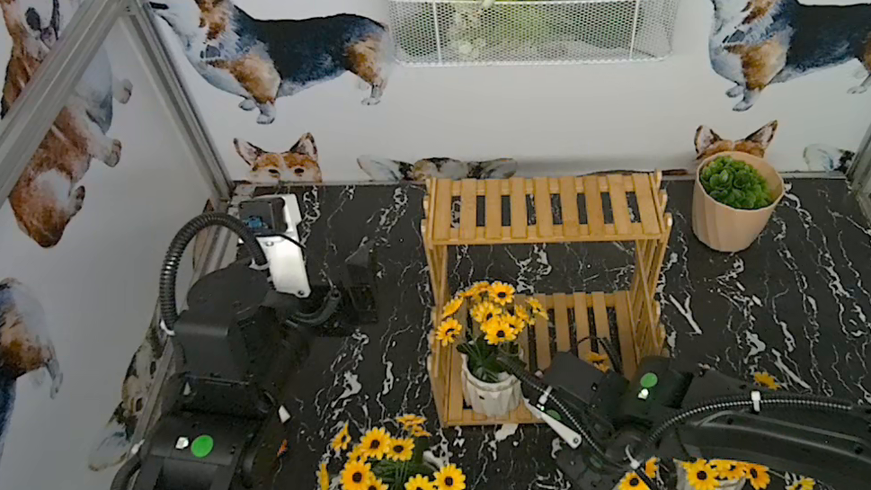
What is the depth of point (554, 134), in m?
1.216
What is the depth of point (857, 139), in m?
1.239
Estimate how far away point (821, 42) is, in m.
1.075
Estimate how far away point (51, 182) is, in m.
0.804
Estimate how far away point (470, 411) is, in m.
0.925
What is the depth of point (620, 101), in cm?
114.7
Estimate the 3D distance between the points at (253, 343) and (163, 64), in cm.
73.0
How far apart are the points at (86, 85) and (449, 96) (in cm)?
52.6
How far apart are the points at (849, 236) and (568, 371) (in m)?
0.756
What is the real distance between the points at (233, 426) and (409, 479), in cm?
30.8
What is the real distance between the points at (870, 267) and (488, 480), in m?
0.722
